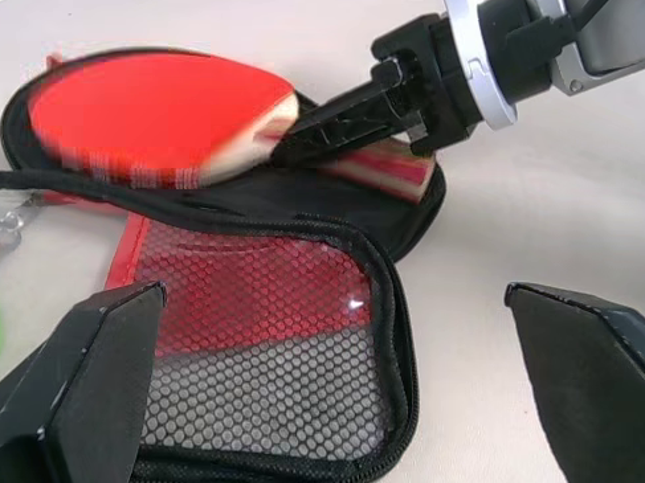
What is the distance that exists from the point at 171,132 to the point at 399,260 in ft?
0.487

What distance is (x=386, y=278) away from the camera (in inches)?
8.70

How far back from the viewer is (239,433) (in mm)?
174

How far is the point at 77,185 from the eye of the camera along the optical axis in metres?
0.254

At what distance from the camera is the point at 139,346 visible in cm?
8.8

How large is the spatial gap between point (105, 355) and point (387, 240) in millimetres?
193

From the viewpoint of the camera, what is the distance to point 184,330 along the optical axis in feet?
0.667

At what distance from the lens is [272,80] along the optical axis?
1.144 feet

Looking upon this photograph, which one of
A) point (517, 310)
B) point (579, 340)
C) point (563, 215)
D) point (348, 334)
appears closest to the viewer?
point (579, 340)

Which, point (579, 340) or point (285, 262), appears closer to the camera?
point (579, 340)

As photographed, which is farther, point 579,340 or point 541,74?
point 541,74

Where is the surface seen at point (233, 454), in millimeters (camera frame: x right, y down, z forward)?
(-29, 69, 166)

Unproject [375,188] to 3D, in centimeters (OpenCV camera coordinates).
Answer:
(2.8, -2.8, 28.2)

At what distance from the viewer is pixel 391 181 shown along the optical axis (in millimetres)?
274

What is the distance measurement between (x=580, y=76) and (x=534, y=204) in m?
0.087

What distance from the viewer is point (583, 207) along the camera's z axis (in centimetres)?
29.3

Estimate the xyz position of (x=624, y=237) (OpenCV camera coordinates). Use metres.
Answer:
(0.155, -0.002, 0.276)

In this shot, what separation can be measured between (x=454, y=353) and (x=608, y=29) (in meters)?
0.138

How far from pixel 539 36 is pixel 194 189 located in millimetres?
173

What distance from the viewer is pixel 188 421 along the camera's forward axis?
17.6 cm

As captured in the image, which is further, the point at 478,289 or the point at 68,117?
the point at 68,117

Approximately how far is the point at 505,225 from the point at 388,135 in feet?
0.251

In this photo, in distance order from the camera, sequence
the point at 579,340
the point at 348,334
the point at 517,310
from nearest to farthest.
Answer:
1. the point at 579,340
2. the point at 517,310
3. the point at 348,334
